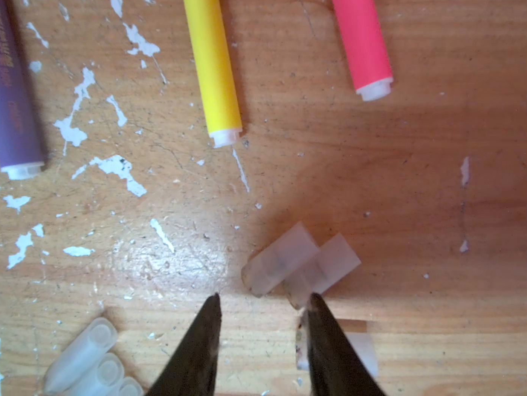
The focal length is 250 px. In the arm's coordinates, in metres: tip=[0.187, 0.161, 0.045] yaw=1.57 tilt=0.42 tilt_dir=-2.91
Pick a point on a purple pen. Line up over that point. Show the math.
Purple pen: at (0, 60)
Spot straight below the gripper: (266, 274)
Offset right in the picture ≈ -0.121 m
Offset up in the picture ≈ 0.093 m
Picture right, in the arm's axes = (cos(yaw), sin(yaw)) = (cos(1.57), sin(1.57)) = (0.001, 1.000)
Picture up, in the arm's axes = (-sin(yaw), cos(yaw)) = (-1.000, 0.001)
Move = offset right × picture right + offset up × picture up = -0.121 × (0.001, 1.000) + 0.093 × (-1.000, 0.001) = (-0.093, -0.121) m
New position = tip + move = (0.187, 0.161) + (-0.093, -0.121) = (0.094, 0.040) m
Length of the move = √((-0.093)² + (-0.121)²) = 0.153 m
Lined up before the move (within 0.02 m)? 0.153 ≥ 0.02, so no
